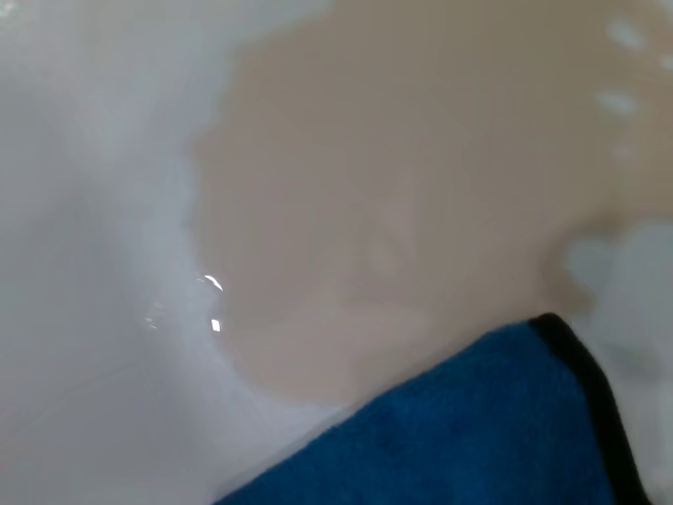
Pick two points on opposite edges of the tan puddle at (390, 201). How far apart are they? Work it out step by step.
Physical size ≈ 12.9 cm
Endpoints: (202, 201), (617, 201)
Size in the image = 617 − 202 = 415 px
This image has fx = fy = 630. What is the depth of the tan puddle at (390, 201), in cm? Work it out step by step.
Depth = focal length × physical size ÷ size in the image = 630 × 12.9 ÷ 415 = 19.6 cm
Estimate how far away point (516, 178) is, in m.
0.20
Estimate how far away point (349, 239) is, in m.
0.20
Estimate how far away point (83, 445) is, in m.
0.20
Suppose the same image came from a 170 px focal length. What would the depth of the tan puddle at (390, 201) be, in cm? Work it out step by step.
Depth = focal length × physical size ÷ size in the image = 170 × 12.9 ÷ 415 = 5.3 cm
